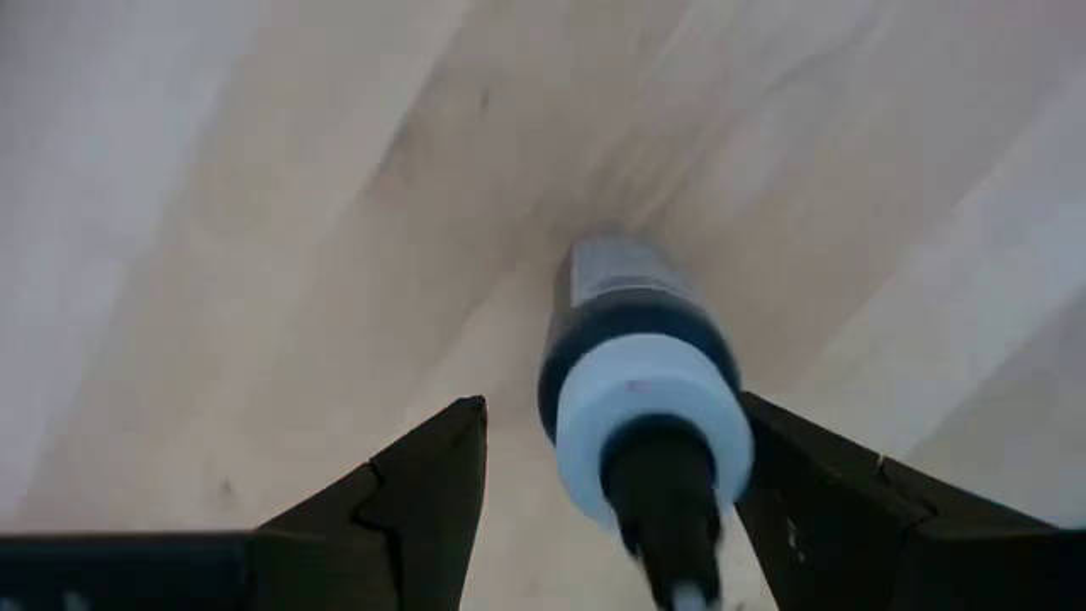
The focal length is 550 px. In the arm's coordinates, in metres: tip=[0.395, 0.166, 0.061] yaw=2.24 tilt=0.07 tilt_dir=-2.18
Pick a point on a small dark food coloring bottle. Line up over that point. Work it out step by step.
Small dark food coloring bottle: pixel (637, 367)
Where the gripper would land: (598, 407)
Offset right in the image ~ 0.003 m
Offset up in the image ~ 0.020 m
Image right, in the arm's axes = (cos(yaw), sin(yaw)) = (cos(2.24), sin(2.24)) = (-0.620, 0.784)
Image up, in the arm's axes = (-sin(yaw), cos(yaw)) = (-0.784, -0.620)
Move = offset right * image right + offset up * image up = 0.003 * (-0.620, 0.784) + 0.020 * (-0.784, -0.620) = (-0.018, -0.010) m
Goal = tip + move = (0.395, 0.166) + (-0.018, -0.010) = (0.377, 0.156) m
Distance to move = sqrt((-0.018)**2 + (-0.010)**2) = 0.021 m
Lined up before the move (within 0.02 m)? 0.021 >= 0.02, so no
